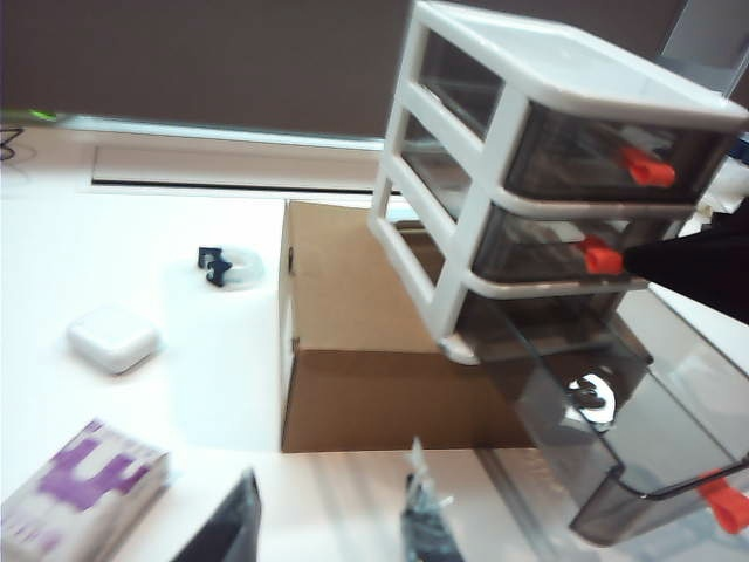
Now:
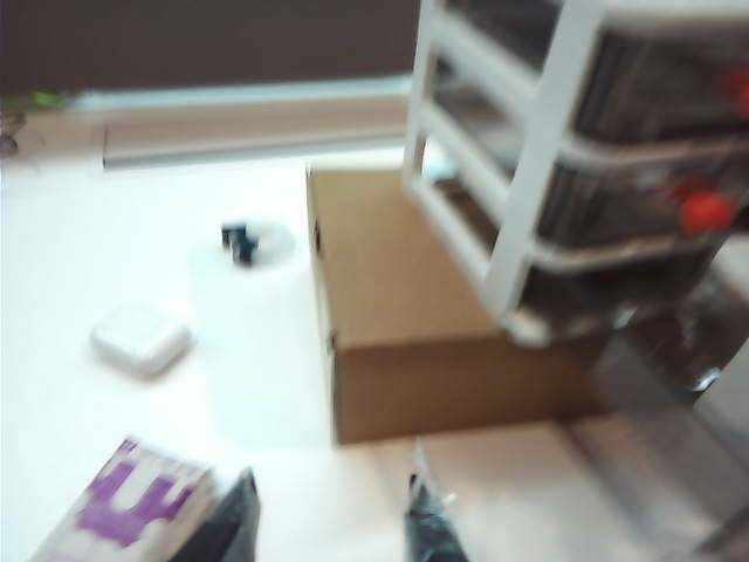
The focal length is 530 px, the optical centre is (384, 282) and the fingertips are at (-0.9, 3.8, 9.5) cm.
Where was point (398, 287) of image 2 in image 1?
[356, 305]
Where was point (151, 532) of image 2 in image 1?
[106, 501]
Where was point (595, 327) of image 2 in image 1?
[518, 354]
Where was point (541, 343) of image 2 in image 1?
[472, 359]
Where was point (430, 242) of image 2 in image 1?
[386, 272]
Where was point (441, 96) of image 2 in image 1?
[406, 154]
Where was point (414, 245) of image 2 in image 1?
[374, 273]
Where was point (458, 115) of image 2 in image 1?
[419, 170]
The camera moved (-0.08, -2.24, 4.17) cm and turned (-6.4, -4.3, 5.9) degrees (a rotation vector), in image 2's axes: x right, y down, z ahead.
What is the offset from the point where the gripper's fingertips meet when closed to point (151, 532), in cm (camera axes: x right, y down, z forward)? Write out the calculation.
Match in image 1: (106, 501)
Lens distortion: small
Without the rotation = (106, 501) rotated by (6.4, 4.3, -5.9) degrees = (184, 452)
Parallax in y = 452 − 532 = -80 px
Pixels from centre = 452 − 282 = 170 px
Depth = (focal length × move down − pixels from centre × move ahead) ÷ parallax = (530 × (-2.24) − 170 × 4.17) ÷ (-80) = (-1187.2 − 708.9) ÷ (-80) = -1896.1 ÷ (-80) = 23.7 cm
Right of the camera = (x − centre x) × depth ÷ focal length = (151 − 384) × 23.7 ÷ 530 = -10.4 cm
Down from the camera = (y − centre y) × depth ÷ focal length = (532 − 282) × 23.7 ÷ 530 = 11.2 cm
Offset = (right, down, depth) − fingertips = (-10.4, 11.2, 23.7) − (-0.9, 3.8, 9.5) = (-9.5, 7.4, 14.2) cm
Is that point where the fingertips would close? no
